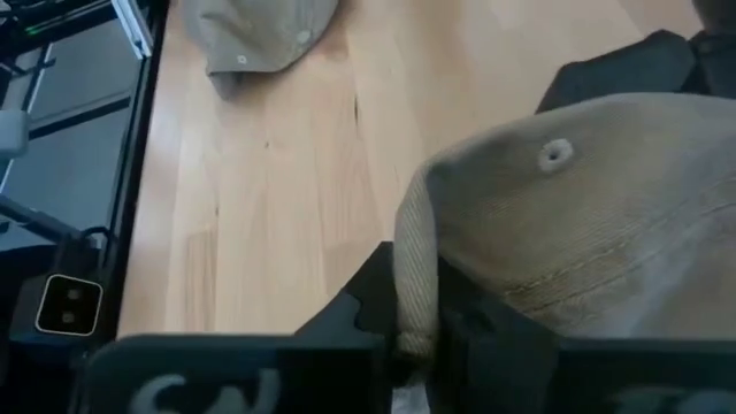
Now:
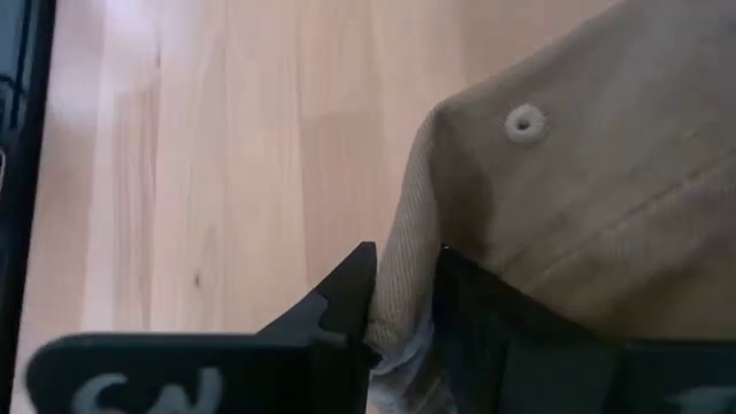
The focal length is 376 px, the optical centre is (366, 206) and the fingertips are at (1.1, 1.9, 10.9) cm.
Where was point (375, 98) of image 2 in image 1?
[377, 231]
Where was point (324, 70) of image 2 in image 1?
[339, 213]
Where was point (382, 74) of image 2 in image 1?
[381, 213]
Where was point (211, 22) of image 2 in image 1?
[255, 181]
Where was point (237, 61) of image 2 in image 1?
[275, 209]
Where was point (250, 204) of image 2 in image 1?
[288, 313]
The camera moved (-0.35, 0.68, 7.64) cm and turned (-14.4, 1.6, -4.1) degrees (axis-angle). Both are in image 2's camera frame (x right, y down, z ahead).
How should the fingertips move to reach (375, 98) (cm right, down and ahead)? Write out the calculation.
Match in image 1: (377, 231)
Lens distortion: small
Without the rotation = (377, 231) rotated by (14.4, -1.6, 4.1) degrees = (368, 136)
Shift in y = 136 − 98 = 38 px
Pixels from centre = 136 − 206 = -70 px
Depth = (focal length × move down − pixels from centre × move ahead) ÷ shift = (376 × 0.68 − (-70) × 7.64) ÷ 38 = (255.68 − (-534.8)) ÷ 38 = 790.48 ÷ 38 = 20.8 cm
Right of the camera = (x − centre x) × depth ÷ focal length = (375 − 366) × 20.8 ÷ 376 = 0.5 cm
Down from the camera = (y − centre y) × depth ÷ focal length = (98 − 206) × 20.8 ÷ 376 = -6.0 cm
Offset = (right, down, depth) − fingertips = (0.5, -6.0, 20.8) − (1.1, 1.9, 10.9) = (-0.6, -7.9, 9.9) cm
Would closing now pinch that exact spot? no
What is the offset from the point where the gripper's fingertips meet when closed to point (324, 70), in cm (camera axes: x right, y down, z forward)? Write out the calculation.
Match in image 1: (339, 213)
Lens distortion: small
Without the rotation = (339, 213) rotated by (14.4, -1.6, 4.1) degrees = (330, 114)
Shift in y = 114 − 70 = 44 px
Pixels from centre = 114 − 206 = -92 px
Depth = (focal length × move down − pixels from centre × move ahead) ÷ shift = (376 × 0.68 − (-92) × 7.64) ÷ 44 = (255.68 − (-702.88)) ÷ 44 = 958.56 ÷ 44 = 21.8 cm
Right of the camera = (x − centre x) × depth ÷ focal length = (324 − 366) × 21.8 ÷ 376 = -2.4 cm
Down from the camera = (y − centre y) × depth ÷ focal length = (70 − 206) × 21.8 ÷ 376 = -7.9 cm
Offset = (right, down, depth) − fingertips = (-2.4, -7.9, 21.8) − (1.1, 1.9, 10.9) = (-3.5, -9.8, 10.9) cm
Would closing now pinch that exact spot? no
